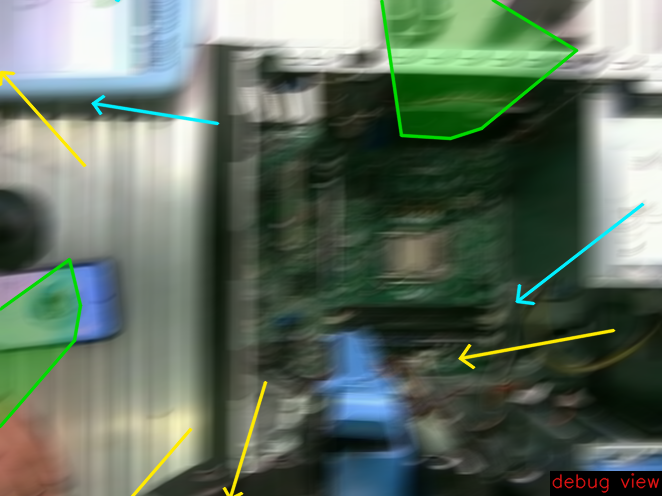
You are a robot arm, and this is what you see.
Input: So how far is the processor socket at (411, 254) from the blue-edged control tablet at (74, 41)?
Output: approximately 15.1 inches
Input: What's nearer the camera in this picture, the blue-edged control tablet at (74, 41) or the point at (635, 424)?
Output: the point at (635, 424)
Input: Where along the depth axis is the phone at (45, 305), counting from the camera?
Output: approximately 16.9 inches
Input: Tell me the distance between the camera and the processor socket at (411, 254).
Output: approximately 17.0 inches
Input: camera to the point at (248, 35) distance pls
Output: approximately 18.0 inches
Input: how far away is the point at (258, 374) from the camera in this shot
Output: approximately 17.1 inches
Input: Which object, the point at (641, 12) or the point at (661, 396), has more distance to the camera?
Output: the point at (641, 12)
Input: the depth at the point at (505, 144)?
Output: approximately 17.5 inches
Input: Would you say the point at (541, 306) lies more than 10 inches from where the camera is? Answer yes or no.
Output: yes
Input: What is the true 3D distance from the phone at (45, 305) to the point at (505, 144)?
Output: approximately 19.0 inches
